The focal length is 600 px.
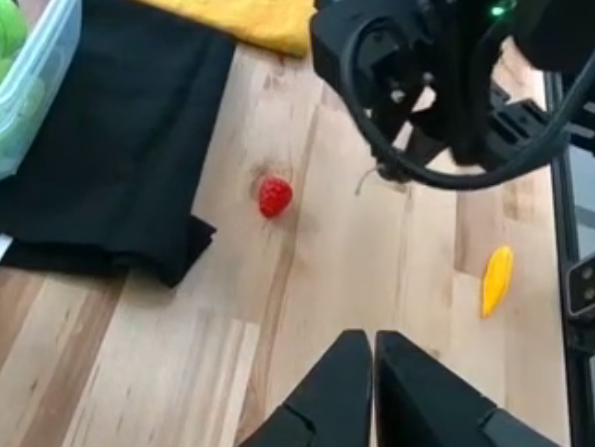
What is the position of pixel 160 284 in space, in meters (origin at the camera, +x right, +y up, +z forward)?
(-0.085, -0.039, 0.379)

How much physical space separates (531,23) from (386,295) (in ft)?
0.72

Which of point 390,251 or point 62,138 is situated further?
point 390,251

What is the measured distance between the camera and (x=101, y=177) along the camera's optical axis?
0.40m

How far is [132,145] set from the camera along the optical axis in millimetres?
415

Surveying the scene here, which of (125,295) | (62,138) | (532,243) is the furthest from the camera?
(532,243)

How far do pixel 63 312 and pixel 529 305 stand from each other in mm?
328

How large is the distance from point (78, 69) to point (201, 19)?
0.11 meters

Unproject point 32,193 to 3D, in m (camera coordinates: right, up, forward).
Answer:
(-0.162, 0.018, 0.377)

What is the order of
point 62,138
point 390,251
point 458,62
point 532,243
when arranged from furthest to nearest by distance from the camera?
point 532,243 → point 390,251 → point 62,138 → point 458,62

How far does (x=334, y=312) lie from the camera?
0.40 metres

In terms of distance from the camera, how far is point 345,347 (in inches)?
3.78

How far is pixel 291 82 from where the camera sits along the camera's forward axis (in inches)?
20.15

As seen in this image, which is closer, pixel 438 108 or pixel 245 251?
pixel 438 108

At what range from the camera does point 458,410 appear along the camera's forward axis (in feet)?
0.24

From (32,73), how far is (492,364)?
34.5 cm

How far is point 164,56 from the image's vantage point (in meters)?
0.47

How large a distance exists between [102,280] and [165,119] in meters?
0.13

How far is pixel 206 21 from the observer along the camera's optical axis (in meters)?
0.50

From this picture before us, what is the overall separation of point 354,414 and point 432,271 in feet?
1.26

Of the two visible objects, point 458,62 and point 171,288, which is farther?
point 171,288

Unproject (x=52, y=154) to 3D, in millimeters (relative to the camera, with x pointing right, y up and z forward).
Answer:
(-157, 44, 397)

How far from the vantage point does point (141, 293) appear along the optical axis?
1.222 ft
